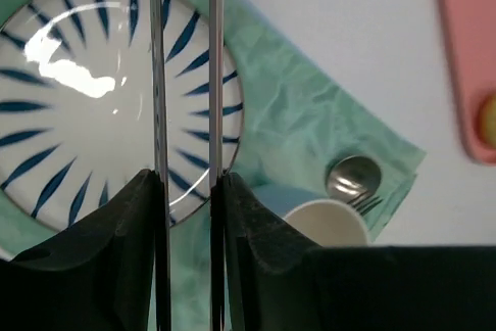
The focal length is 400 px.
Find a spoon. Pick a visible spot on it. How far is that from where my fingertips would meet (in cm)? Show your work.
Where the fingertips would meet: pixel (191, 180), depth: about 14.9 cm
Spoon: pixel (352, 177), depth: about 35.9 cm
Ahead = object depth - fingertip depth = 35.9 - 14.9 = 21.0 cm
Right of the fingertips: about 13.7 cm
Down from the fingertips: about 2.0 cm
Distance = sqrt(ahead^2 + right^2 + down^2) = sqrt(21.0^2 + 13.7^2 + 2.0^2) = 25.2 cm
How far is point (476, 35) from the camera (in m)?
0.41
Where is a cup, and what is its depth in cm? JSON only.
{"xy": [327, 218], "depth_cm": 27.8}
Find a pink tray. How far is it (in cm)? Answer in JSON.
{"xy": [480, 29], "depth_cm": 41.1}
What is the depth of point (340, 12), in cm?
36.7
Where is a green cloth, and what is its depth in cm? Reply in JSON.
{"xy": [306, 121], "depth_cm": 35.3}
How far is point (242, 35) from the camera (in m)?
0.33
